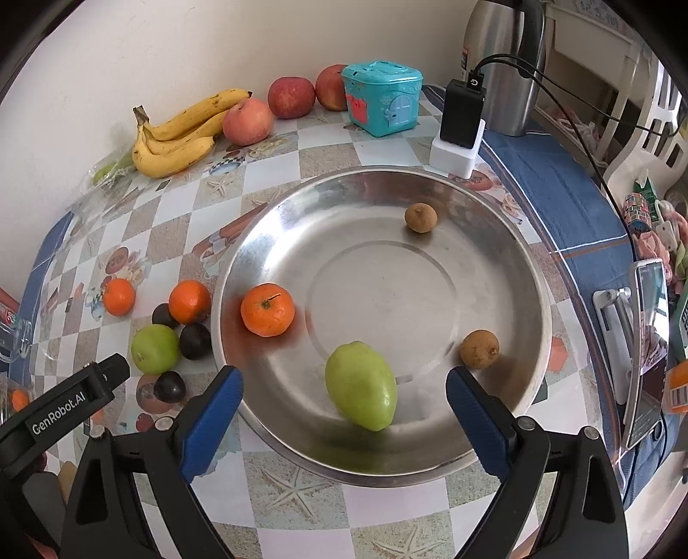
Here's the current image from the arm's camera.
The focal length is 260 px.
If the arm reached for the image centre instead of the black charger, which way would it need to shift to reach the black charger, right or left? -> right
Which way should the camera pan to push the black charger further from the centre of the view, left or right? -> left
